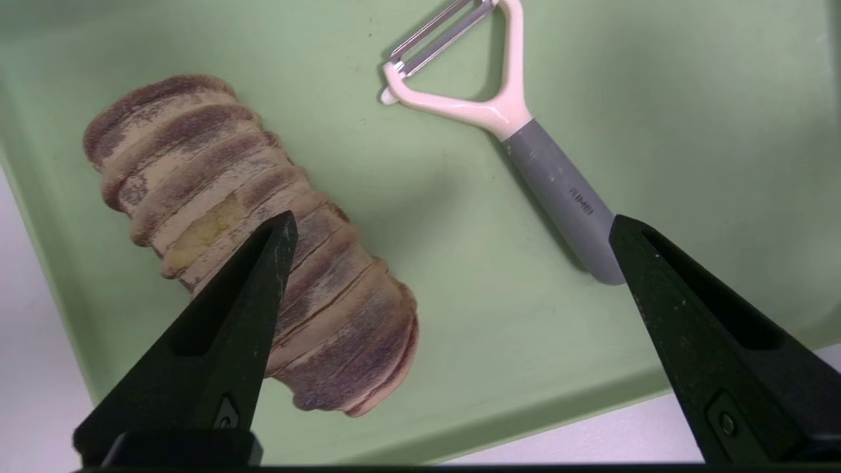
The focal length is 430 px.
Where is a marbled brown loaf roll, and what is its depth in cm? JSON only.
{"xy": [202, 176], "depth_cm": 14.5}
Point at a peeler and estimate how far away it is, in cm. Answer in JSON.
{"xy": [576, 209], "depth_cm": 18.1}
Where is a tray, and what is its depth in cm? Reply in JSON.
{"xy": [681, 89], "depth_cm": 20.2}
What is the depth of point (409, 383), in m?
0.204
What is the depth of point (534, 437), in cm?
21.4
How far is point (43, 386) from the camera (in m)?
0.189
